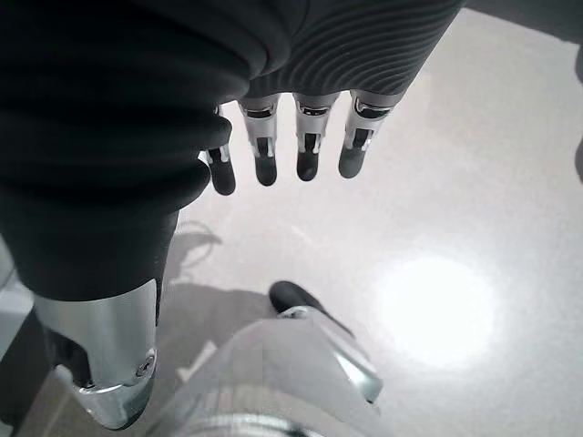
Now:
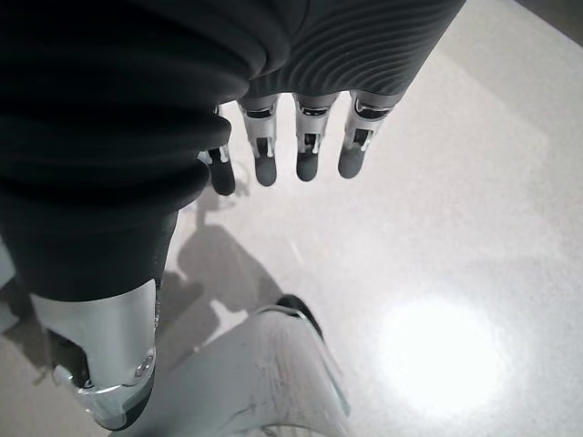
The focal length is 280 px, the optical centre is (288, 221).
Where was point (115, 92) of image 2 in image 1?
on the gripper
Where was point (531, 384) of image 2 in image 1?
[507, 259]
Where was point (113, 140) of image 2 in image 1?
on the gripper
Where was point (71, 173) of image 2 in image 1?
on the gripper
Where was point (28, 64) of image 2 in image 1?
on the gripper
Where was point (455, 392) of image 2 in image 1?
[452, 293]
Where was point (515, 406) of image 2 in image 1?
[503, 283]
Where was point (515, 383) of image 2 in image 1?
[494, 264]
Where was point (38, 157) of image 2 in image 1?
on the gripper
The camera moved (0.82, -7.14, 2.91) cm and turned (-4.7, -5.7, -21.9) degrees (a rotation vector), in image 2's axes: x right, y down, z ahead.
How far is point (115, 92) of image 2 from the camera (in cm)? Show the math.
In image 1: it moves with the camera, so can't triangulate
Depth by eye ~ 3.7 cm
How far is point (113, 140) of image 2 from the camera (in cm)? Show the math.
In image 1: it moves with the camera, so can't triangulate
Depth by eye ~ 3.9 cm
